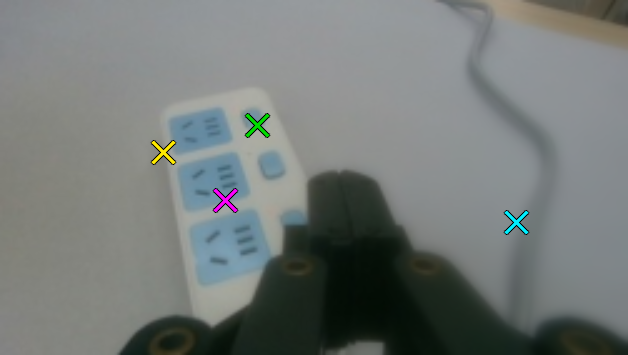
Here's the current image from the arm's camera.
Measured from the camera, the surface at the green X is 23.8 centimetres away.
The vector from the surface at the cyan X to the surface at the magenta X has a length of 17.0 centimetres.
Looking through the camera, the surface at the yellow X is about 26.1 centimetres away.
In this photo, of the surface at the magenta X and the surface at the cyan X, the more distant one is the surface at the cyan X.
